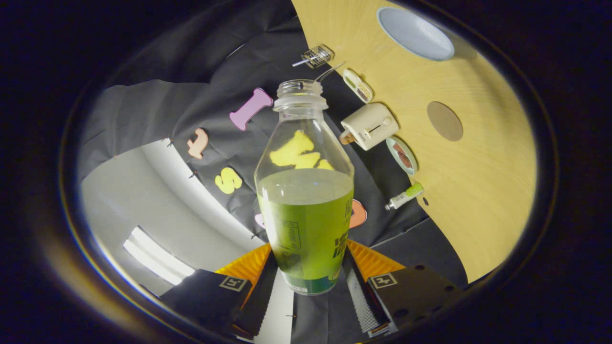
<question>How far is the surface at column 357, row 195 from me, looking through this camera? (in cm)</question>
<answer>92.9 cm</answer>
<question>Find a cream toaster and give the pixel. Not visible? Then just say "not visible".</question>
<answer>column 370, row 125</answer>
